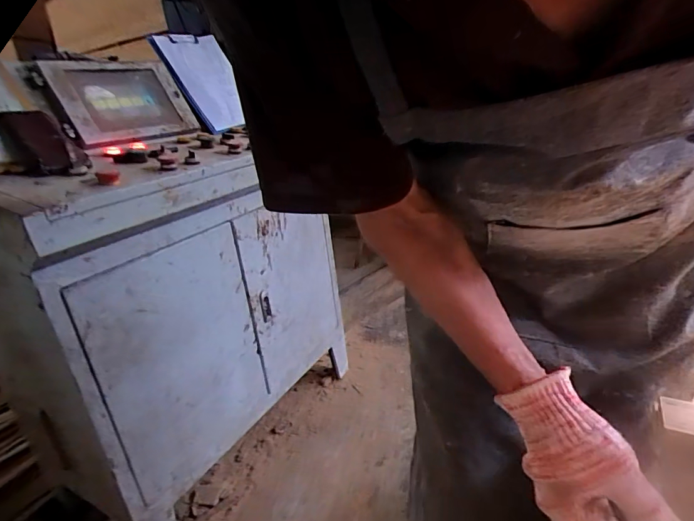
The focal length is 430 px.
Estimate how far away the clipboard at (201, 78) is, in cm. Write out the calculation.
Edge pixels: (178, 34), (238, 127)
Real size ≈ 31.2 cm
Apparent size = √((238 - 178)² + (127 - 34)²) = 111 px
Depth = focal length · real size / apparent size = 430 · 31.2 / 111 = 120.9 cm
